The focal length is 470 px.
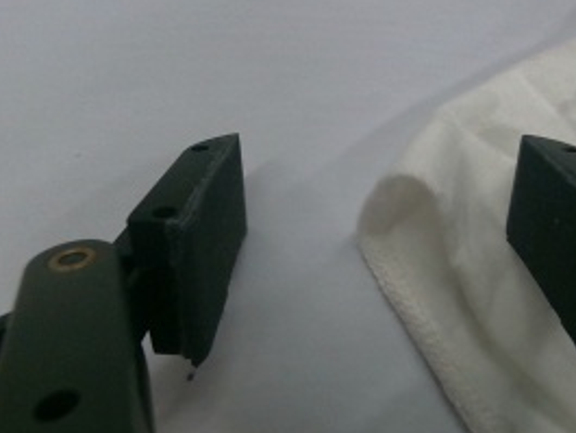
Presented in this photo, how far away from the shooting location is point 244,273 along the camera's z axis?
104mm

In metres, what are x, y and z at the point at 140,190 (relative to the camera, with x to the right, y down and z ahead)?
(-0.033, -0.006, 0.111)

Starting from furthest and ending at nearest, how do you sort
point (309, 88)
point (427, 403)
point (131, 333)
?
point (309, 88), point (427, 403), point (131, 333)

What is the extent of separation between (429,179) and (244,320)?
4.9 centimetres

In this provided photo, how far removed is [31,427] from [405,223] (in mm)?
74

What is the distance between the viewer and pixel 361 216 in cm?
10.8

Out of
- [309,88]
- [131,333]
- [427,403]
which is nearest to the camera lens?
[131,333]

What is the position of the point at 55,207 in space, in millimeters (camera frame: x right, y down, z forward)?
(-50, -2, 110)

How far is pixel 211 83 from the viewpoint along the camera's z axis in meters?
0.119

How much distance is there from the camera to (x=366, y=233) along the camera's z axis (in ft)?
0.349

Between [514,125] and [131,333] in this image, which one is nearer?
[131,333]

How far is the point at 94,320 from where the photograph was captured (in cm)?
6.4

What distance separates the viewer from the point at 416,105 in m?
0.117

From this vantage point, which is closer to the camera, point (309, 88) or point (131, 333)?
point (131, 333)

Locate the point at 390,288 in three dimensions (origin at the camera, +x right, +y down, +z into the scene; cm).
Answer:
(2.3, 1.6, 10.2)

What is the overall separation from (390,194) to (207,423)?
6.0cm

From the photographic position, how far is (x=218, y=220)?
0.282 ft

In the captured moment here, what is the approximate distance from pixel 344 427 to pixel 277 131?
6.8cm

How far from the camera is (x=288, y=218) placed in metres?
0.108

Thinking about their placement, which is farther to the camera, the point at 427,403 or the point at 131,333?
the point at 427,403

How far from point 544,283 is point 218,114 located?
0.269 feet

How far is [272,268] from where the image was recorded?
0.343 feet

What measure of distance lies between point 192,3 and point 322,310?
87 mm
